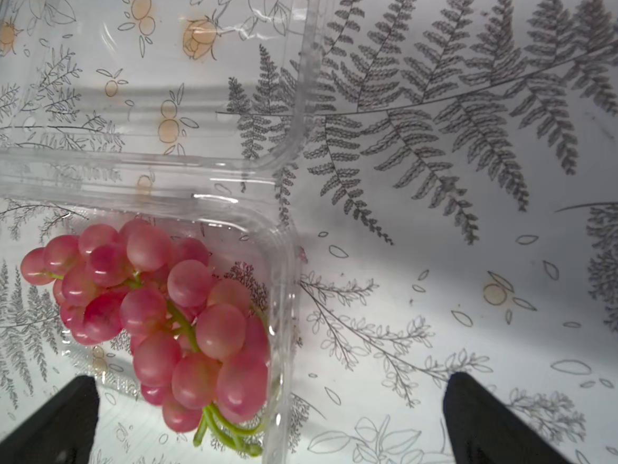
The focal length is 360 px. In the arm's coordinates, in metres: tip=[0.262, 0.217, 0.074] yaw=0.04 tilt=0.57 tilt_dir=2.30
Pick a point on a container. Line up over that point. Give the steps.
Container: at (94, 128)
Going straight down, the gripper lands at: (324, 312)
Gap right in the picture ~ -0.129 m
Gap up in the picture ~ 0.079 m
Picture right, in the arm's axes = (cos(yaw), sin(yaw)) = (cos(0.04), sin(0.04)) = (0.999, 0.040)
Picture up, in the arm's axes = (-sin(yaw), cos(yaw)) = (-0.040, 0.999)
Move = gap right * picture right + gap up * picture up = -0.129 * (0.999, 0.040) + 0.079 * (-0.040, 0.999) = (-0.132, 0.074) m
Target = tip + move = (0.262, 0.217) + (-0.132, 0.074) = (0.130, 0.291) m
Distance to move = sqrt((-0.132)**2 + 0.074**2) = 0.151 m
Already lined up (within 0.02 m)? 0.151 >= 0.02, so no
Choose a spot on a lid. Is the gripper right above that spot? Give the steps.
Lid: at (151, 34)
Going straight down, the gripper lands at: (324, 312)
Gap right in the picture ~ -0.089 m
Gap up in the picture ~ 0.122 m
Picture right, in the arm's axes = (cos(yaw), sin(yaw)) = (cos(0.04), sin(0.04)) = (0.999, 0.040)
Picture up, in the arm's axes = (-sin(yaw), cos(yaw)) = (-0.040, 0.999)
Move = gap right * picture right + gap up * picture up = -0.089 * (0.999, 0.040) + 0.122 * (-0.040, 0.999) = (-0.094, 0.118) m
Target = tip + move = (0.262, 0.217) + (-0.094, 0.118) = (0.168, 0.335) m
Distance to move = sqrt((-0.094)**2 + 0.118**2) = 0.151 m
Lined up (within 0.02 m)? 0.151 >= 0.02, so no
